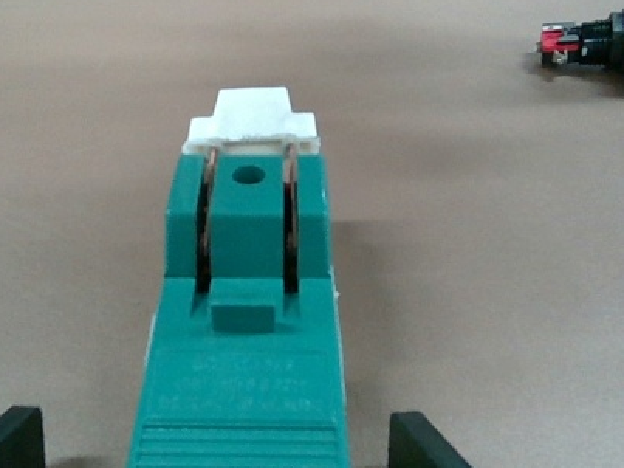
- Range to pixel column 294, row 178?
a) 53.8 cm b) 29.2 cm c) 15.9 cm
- c
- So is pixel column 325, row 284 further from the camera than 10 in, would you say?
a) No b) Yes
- a
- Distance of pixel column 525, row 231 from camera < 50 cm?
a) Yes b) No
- a
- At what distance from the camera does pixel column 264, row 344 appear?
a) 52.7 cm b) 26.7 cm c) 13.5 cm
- c
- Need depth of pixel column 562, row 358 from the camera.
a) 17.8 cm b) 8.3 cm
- a
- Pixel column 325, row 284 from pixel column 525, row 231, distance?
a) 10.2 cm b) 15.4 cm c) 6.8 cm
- a
